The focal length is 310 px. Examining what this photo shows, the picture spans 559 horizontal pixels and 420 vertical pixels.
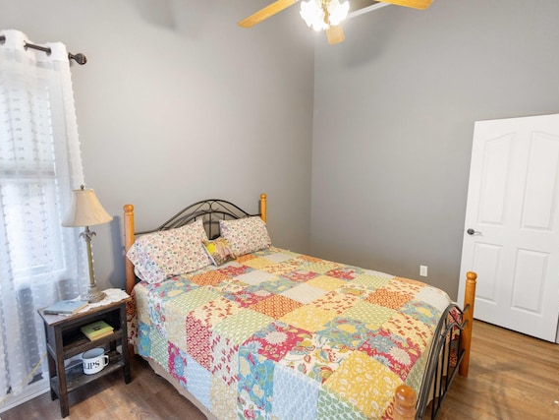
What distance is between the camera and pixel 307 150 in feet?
13.7

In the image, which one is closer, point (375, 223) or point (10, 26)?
point (10, 26)

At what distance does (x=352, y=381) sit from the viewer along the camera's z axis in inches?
49.9

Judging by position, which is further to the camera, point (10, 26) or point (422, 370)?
point (10, 26)

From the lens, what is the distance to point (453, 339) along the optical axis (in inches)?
80.3

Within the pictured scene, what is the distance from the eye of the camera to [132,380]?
226 cm

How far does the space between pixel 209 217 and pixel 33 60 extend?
1.73 m

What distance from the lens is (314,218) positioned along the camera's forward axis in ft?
14.3

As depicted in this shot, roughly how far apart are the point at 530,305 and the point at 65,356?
12.0ft

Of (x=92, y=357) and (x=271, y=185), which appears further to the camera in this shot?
(x=271, y=185)

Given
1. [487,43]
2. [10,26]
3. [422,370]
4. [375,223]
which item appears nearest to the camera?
[422,370]

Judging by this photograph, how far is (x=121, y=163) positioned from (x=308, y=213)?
2548 millimetres

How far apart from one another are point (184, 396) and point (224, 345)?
0.74m

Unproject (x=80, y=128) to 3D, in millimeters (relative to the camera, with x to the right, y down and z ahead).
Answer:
(-1391, -570, 2223)

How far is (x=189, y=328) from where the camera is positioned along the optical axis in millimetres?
1867

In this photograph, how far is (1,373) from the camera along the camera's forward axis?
189cm

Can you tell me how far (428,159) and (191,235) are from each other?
2553 millimetres

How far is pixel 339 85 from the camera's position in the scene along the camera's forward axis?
3.88 meters

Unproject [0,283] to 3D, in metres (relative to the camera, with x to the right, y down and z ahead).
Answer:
(-1.61, 0.42, 1.85)

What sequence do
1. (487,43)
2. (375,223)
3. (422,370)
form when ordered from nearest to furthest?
1. (422,370)
2. (487,43)
3. (375,223)

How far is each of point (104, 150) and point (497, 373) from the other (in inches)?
133

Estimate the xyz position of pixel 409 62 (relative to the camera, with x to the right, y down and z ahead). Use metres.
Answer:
(1.40, -1.59, 3.31)

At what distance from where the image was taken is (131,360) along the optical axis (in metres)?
2.47
